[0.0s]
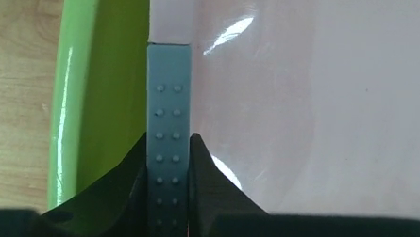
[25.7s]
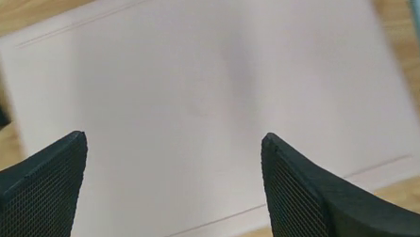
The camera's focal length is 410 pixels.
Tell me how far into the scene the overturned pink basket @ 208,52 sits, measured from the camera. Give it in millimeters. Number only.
282

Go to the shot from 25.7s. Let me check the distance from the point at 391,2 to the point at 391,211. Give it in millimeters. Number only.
334

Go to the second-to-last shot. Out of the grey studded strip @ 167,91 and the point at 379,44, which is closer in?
grey studded strip @ 167,91

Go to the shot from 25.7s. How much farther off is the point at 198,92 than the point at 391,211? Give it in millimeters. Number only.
202

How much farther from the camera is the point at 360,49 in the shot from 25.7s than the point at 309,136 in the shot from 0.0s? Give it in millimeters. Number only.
75

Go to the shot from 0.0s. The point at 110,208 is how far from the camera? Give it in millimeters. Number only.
79

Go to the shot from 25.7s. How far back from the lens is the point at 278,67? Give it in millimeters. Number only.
281

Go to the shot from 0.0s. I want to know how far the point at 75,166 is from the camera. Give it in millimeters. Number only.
109

